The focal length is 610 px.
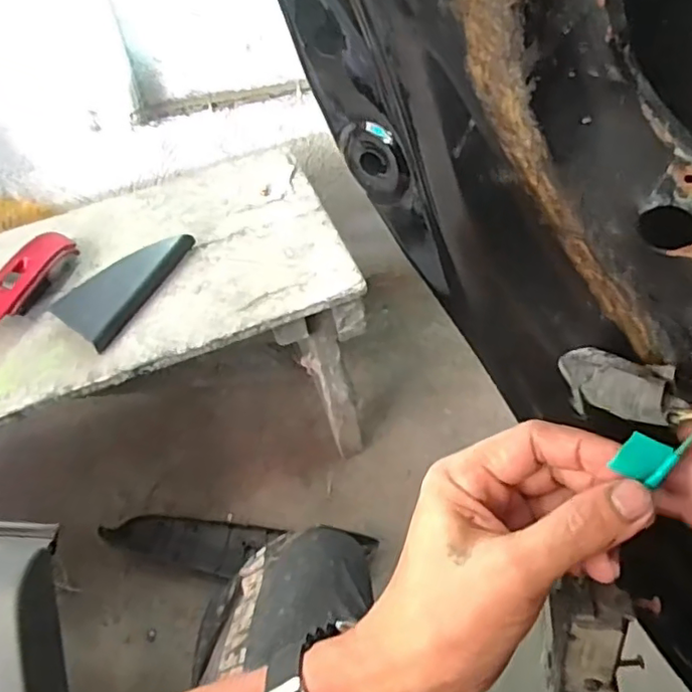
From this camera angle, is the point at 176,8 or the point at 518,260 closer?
the point at 518,260

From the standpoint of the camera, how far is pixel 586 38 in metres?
0.185

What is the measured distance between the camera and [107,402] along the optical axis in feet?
3.608

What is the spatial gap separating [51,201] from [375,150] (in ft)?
2.808

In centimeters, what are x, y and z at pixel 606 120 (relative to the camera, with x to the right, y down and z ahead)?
(8.5, -7.4, 19.9)

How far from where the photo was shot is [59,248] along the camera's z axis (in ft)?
2.510

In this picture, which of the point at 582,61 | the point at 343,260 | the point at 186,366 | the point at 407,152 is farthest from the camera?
the point at 186,366

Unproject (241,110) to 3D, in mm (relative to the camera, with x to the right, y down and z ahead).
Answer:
(-152, -344, 889)

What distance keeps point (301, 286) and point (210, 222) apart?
180 mm

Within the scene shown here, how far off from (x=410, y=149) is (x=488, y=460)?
134 mm

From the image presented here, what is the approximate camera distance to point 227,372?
96.9 centimetres

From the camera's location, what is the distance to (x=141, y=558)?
0.953 metres

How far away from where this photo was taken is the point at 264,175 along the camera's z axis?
83.4cm

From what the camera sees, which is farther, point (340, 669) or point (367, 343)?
point (367, 343)

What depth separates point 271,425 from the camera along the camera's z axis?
1.063 metres

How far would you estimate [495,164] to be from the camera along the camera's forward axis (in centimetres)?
23.3

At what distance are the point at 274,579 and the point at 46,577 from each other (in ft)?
0.733

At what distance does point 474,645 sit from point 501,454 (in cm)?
7.6

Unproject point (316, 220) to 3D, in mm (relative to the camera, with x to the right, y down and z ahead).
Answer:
(-38, -160, 780)

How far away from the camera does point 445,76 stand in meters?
0.213

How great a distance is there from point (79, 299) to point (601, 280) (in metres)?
0.638

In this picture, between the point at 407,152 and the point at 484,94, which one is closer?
the point at 484,94

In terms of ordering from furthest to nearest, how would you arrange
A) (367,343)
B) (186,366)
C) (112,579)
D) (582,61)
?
(367,343)
(186,366)
(112,579)
(582,61)
